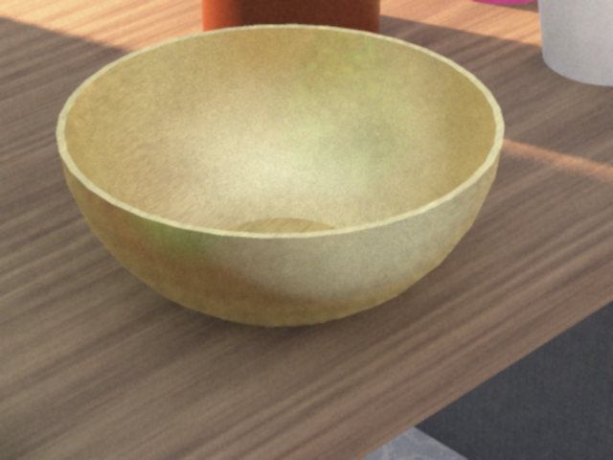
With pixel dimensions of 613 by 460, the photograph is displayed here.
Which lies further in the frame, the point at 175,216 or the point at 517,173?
the point at 517,173

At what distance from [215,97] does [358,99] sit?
0.061 metres

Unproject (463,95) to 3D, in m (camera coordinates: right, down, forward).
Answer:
(0.064, -0.055, 0.757)

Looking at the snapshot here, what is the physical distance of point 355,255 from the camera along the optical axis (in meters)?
0.659

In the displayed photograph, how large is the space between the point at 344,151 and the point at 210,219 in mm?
66

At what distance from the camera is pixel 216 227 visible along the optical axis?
2.550ft

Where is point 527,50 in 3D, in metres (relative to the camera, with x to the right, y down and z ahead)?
(0.111, -0.090, 0.930)

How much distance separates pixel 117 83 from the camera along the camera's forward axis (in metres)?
0.765

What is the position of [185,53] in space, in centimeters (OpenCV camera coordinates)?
(-5.1, -7.5, 78.6)

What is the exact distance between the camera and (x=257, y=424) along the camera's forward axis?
0.671 m

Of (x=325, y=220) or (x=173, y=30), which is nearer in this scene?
(x=325, y=220)

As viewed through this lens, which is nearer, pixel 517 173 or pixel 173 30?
pixel 517 173

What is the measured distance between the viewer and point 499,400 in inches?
79.06

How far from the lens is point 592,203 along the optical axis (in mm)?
802

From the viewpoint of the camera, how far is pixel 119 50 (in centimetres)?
93.2

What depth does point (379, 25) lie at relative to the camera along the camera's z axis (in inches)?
36.97

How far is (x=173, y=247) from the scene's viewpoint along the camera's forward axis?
0.661m

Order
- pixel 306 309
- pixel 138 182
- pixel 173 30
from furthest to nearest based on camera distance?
1. pixel 173 30
2. pixel 138 182
3. pixel 306 309

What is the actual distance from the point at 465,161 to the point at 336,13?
0.554 ft

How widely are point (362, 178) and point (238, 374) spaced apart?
5.12 inches

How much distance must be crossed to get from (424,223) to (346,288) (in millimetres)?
37

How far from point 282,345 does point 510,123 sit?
0.207m

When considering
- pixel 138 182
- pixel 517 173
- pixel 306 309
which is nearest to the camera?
pixel 306 309
